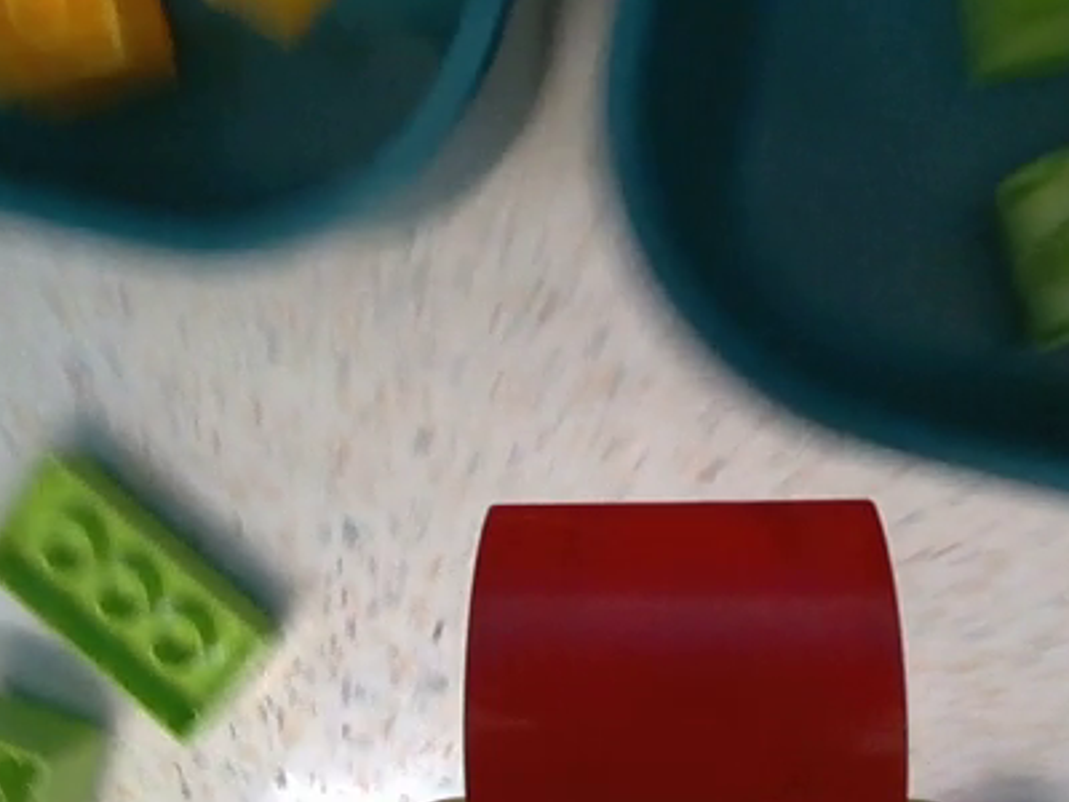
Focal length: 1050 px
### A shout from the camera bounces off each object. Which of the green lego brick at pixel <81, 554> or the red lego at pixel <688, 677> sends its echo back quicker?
the red lego

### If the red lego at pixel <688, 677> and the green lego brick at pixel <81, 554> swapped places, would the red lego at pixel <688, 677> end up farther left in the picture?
yes

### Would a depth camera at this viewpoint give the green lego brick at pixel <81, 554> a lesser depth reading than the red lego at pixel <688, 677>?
no

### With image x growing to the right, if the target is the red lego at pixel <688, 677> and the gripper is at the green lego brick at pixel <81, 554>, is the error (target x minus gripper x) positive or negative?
positive

